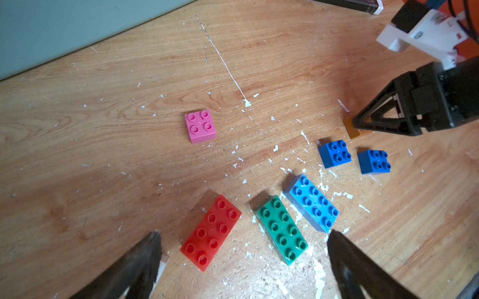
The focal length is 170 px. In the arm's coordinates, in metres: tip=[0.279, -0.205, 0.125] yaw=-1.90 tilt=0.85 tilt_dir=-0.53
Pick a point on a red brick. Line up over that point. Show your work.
Red brick: pixel (211, 233)
Going straight down, the gripper lands at: (223, 227)
Gap right in the picture ≈ -0.012 m
Gap up in the picture ≈ -0.005 m
Picture right, in the arm's axes = (cos(yaw), sin(yaw)) = (cos(-1.90), sin(-1.90)) = (-0.323, -0.946)
Picture up, in the arm's axes = (-sin(yaw), cos(yaw)) = (0.946, -0.323)
Move = gap right × picture right + gap up × picture up = -0.012 × (-0.323, -0.946) + (-0.005) × (0.946, -0.323) = (-0.001, 0.013) m
New position = tip + move = (0.279, -0.205) + (-0.001, 0.013) = (0.278, -0.192) m
Length of the move = √((-0.001)² + 0.013²) = 0.013 m
Lined up before moving (within 0.02 m)? 0.013 < 0.02, so yes
